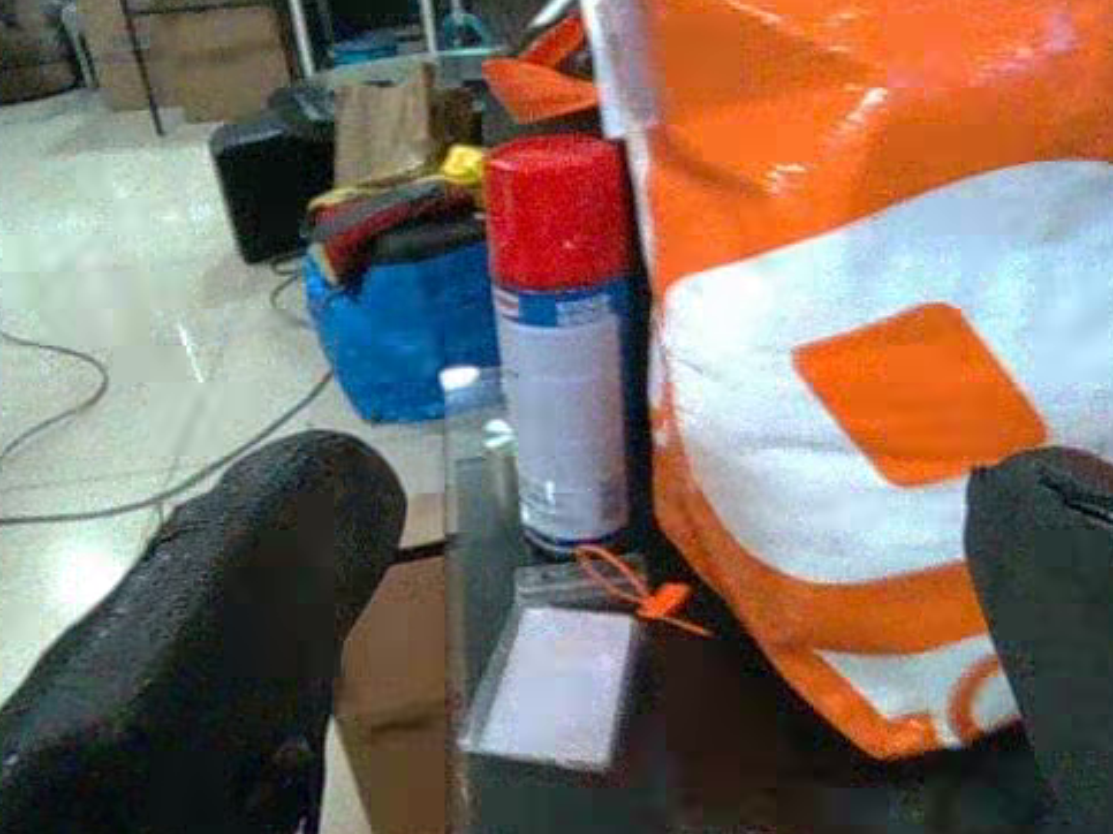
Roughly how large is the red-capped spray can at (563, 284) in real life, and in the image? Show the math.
Actual span: about 18.5 cm
Opposite edges: (553, 137), (582, 542)
Apparent span = sqrt((582 - 553)^2 + (542 - 137)^2) = 406 px
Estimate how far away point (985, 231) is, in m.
0.252
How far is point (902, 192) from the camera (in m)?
0.251
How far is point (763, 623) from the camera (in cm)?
33.6
